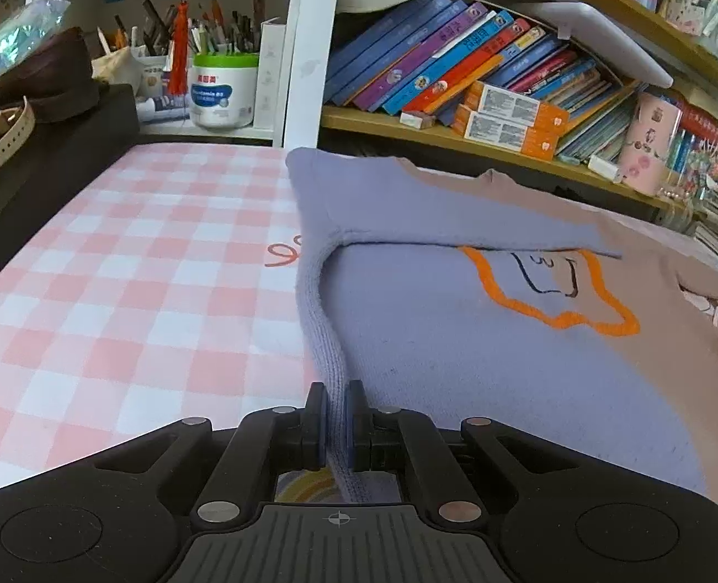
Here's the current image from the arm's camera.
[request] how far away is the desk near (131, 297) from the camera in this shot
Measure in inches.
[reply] 8.0 inches.
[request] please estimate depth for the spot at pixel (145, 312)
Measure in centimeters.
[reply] 19.7 centimeters.
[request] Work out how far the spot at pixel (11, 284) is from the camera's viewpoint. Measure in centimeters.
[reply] 18.7 centimeters.
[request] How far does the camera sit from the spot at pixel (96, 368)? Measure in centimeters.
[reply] 16.0 centimeters.
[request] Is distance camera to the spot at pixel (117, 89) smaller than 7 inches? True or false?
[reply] False.
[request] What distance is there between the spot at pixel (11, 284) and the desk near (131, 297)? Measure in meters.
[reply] 0.089 meters.
